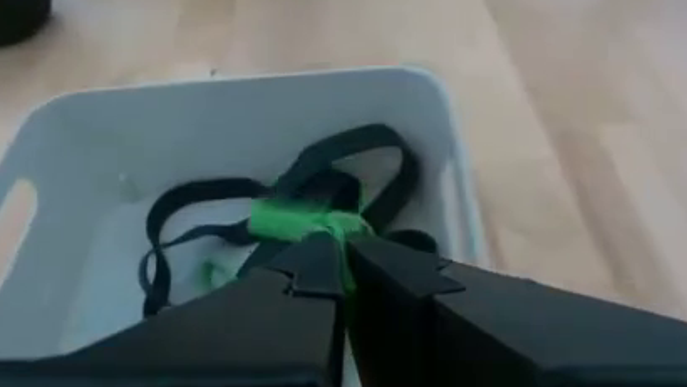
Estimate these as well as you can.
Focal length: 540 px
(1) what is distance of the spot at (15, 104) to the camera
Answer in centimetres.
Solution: Its depth is about 36.8 centimetres.
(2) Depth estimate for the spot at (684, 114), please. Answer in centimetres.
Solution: 31.6 centimetres.
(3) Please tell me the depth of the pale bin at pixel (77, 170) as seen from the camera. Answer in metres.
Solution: The camera is 0.263 metres from the pale bin at pixel (77, 170).
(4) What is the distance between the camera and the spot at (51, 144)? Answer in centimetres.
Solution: Maybe 24.5 centimetres.
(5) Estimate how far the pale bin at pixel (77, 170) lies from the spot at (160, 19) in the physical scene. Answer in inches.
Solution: It's about 8.0 inches.
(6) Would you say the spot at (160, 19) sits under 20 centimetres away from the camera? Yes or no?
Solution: no
